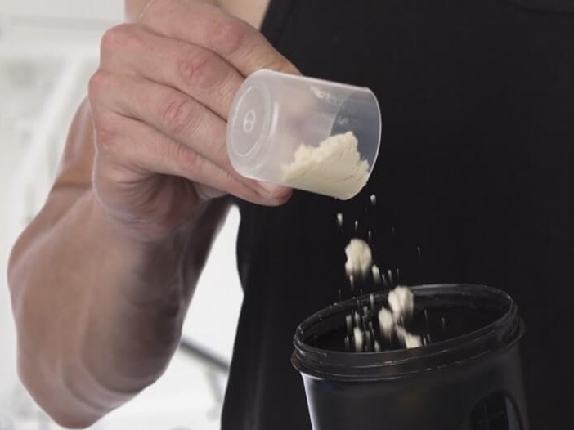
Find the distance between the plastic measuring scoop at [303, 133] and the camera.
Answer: The plastic measuring scoop at [303, 133] sits about 78.9 centimetres away.
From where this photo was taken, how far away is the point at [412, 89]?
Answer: 109.9 centimetres.
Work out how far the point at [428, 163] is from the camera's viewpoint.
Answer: Roughly 109.3 centimetres from the viewpoint.
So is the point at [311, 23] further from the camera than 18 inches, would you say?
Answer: yes
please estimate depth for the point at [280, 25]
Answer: 108.3 centimetres from the camera.
